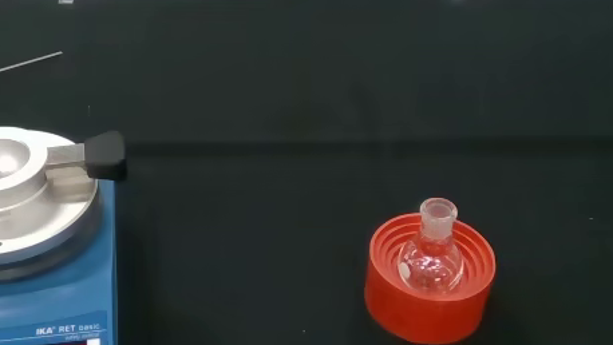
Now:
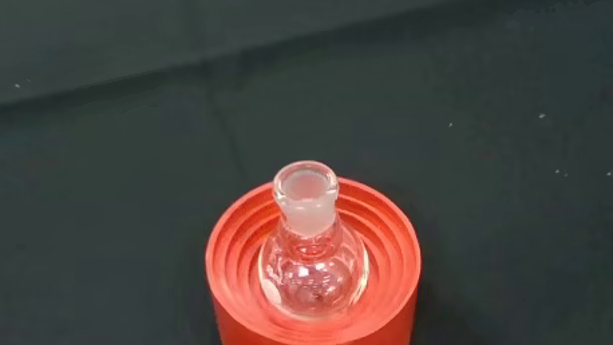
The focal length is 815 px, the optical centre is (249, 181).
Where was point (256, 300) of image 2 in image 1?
[394, 274]
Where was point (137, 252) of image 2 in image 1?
[319, 243]
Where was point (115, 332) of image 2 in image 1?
[302, 282]
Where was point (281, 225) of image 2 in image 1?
[418, 232]
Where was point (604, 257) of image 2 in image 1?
[610, 304]
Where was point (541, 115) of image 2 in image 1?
[590, 217]
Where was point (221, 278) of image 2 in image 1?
[377, 258]
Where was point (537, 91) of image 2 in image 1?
[591, 202]
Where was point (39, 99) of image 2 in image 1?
[265, 145]
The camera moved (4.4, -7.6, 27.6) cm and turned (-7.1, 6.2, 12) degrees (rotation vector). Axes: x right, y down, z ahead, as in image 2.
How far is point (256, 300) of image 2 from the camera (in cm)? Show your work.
Match in image 1: (394, 274)
Lens distortion: small
Without the rotation = (394, 274) rotated by (7.1, -6.2, -12) degrees = (310, 150)
Shift in y = 150 - 300 = -150 px
Pixels from centre = 150 - 181 = -31 px
Depth = (focal length · move down - pixels from centre · move ahead) / shift = (815 · (-7.6) - (-31) · 27.6) / (-150) = (-6194 - (-855.6)) / (-150) = -5338.4 / (-150) = 35.6 cm
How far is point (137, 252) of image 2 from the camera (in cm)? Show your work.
Match in image 1: (319, 243)
Lens distortion: small
Without the rotation = (319, 243) rotated by (7.1, -6.2, -12) degrees = (232, 136)
Shift in y = 136 - 252 = -116 px
Pixels from centre = 136 - 181 = -45 px
Depth = (focal length · move down - pixels from centre · move ahead) / shift = (815 · (-7.6) - (-45) · 27.6) / (-116) = (-6194 - (-1242)) / (-116) = -4952 / (-116) = 42.7 cm
